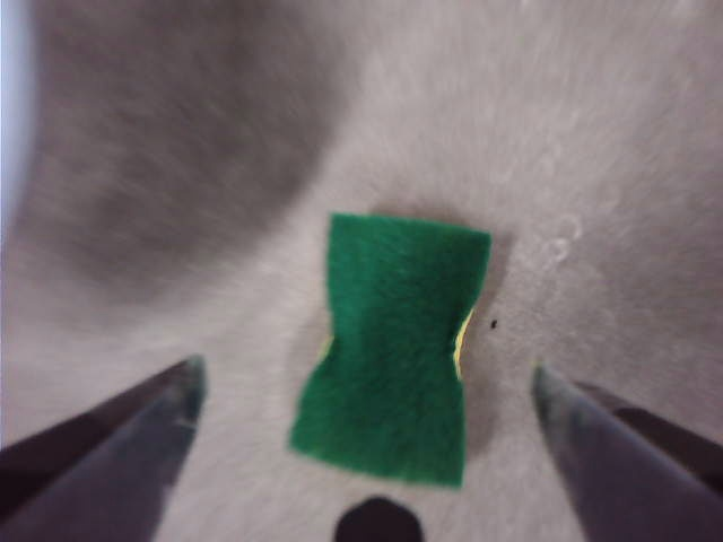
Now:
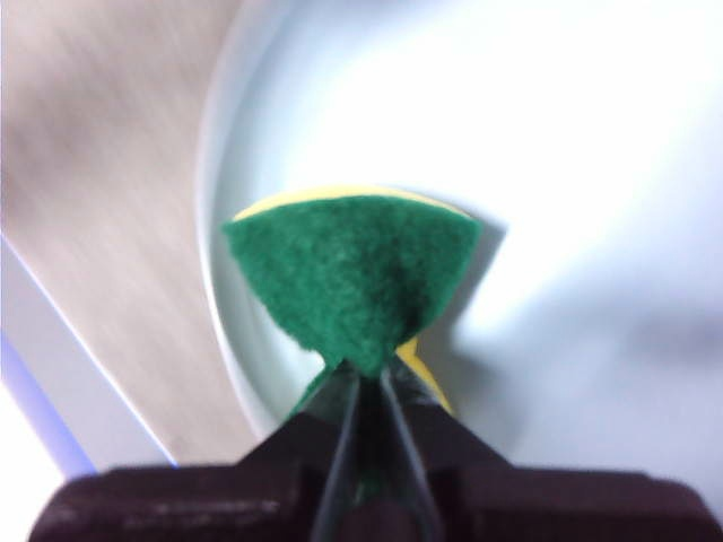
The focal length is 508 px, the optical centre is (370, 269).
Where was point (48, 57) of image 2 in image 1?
out of view
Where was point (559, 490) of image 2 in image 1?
on the gripper
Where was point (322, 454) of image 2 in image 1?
on the gripper
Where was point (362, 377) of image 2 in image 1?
on the gripper
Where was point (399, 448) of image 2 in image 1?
on the gripper
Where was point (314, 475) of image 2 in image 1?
on the gripper
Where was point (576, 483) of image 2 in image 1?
on the gripper
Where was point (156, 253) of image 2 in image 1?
out of view
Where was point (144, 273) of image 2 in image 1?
out of view
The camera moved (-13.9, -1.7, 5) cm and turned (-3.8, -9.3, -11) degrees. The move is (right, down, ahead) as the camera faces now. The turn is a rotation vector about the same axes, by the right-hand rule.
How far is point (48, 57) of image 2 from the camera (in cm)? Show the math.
Match in image 1: out of view, so can't triangulate
Depth by eye ≈ 29.9 cm
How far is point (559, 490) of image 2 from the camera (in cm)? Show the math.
Match in image 1: it moves with the camera, so can't triangulate
Depth by eye ≈ 5.6 cm
